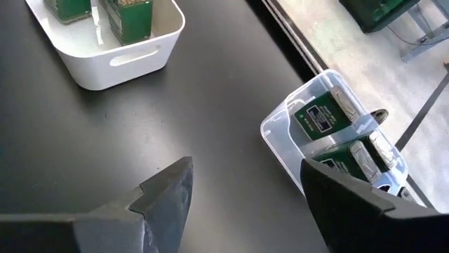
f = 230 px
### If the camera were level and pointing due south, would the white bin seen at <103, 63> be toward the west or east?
East.

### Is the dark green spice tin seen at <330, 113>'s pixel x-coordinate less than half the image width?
No.

